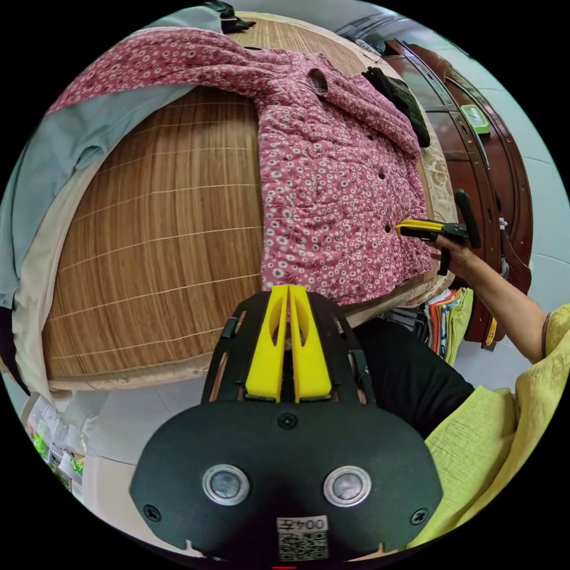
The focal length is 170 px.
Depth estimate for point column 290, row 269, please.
0.224 m

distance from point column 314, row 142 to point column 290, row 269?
0.235 m

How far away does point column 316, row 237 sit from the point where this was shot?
0.244 m

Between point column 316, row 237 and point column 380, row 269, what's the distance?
0.172 m

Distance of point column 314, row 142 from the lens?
0.223 m

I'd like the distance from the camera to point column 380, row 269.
0.319 m

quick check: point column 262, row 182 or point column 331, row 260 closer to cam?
Point column 262, row 182

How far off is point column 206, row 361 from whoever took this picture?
0.228 m

